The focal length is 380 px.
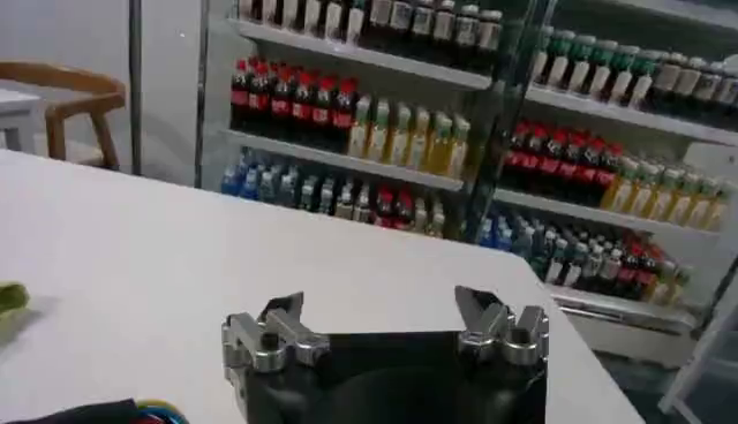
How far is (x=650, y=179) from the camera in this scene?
4.513 feet

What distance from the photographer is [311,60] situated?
159.4 cm

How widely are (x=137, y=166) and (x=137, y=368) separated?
203.2 centimetres

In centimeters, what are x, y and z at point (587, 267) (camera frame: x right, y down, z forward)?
(83.5, 18.9, 148.1)

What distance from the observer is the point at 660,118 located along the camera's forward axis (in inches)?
50.12

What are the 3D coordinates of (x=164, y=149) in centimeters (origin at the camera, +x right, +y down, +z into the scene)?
(-109.7, -36.8, 199.0)

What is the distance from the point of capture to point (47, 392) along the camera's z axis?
0.900 feet

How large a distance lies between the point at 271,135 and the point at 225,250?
0.941m

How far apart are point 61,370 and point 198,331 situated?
0.335ft

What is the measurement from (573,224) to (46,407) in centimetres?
173.4

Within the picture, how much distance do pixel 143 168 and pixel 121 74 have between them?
477mm

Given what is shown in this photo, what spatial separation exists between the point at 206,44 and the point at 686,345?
2.053m

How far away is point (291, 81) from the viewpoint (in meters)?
1.325

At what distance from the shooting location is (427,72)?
126.4cm

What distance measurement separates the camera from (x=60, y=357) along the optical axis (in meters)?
0.302

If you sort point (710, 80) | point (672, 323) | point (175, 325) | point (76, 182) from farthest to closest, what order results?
1. point (672, 323)
2. point (710, 80)
3. point (76, 182)
4. point (175, 325)

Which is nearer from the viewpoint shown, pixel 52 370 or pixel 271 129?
pixel 52 370

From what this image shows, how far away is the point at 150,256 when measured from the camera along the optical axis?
453 mm

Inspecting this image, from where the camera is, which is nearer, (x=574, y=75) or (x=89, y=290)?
(x=89, y=290)

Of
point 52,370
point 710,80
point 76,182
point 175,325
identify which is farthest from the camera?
point 710,80

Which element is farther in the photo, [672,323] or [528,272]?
[672,323]

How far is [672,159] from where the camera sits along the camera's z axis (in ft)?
5.465

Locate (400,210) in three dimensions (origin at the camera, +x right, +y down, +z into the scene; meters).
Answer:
(0.100, -0.034, 1.413)
